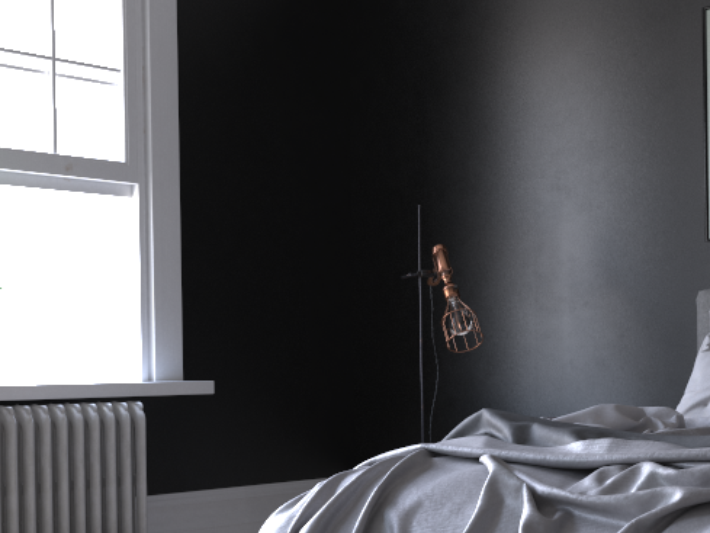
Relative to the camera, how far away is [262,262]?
23.5 feet

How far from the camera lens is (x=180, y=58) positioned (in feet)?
22.5

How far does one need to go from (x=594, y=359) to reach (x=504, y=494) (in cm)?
307

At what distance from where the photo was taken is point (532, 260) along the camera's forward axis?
6.77 meters

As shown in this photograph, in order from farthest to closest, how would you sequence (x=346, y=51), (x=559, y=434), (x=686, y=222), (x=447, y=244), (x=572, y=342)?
(x=346, y=51), (x=447, y=244), (x=572, y=342), (x=686, y=222), (x=559, y=434)

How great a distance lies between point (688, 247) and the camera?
6.14 m

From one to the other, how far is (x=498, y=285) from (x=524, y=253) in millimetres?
235

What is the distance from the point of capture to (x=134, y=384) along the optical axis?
241 inches

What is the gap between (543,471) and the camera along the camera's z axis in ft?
12.2

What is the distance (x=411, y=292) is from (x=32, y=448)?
8.38ft

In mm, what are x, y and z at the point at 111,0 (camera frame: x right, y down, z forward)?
(-1204, -1302, 6456)

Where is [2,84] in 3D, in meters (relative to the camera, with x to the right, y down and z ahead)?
(-1.62, -0.83, 5.97)

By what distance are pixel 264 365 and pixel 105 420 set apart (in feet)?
4.57

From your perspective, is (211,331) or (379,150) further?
(379,150)

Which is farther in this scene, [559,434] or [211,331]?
[211,331]

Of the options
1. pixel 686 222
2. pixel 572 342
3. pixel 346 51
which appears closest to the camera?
pixel 686 222

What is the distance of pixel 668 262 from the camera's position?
6.21 metres

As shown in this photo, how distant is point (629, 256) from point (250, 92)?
7.47 feet

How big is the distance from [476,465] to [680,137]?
9.44ft

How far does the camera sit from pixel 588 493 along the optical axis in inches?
134

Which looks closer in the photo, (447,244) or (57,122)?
(57,122)

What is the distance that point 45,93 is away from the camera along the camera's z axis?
6.14m

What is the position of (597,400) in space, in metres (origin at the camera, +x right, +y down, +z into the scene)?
(1.21, 0.67, 6.44)
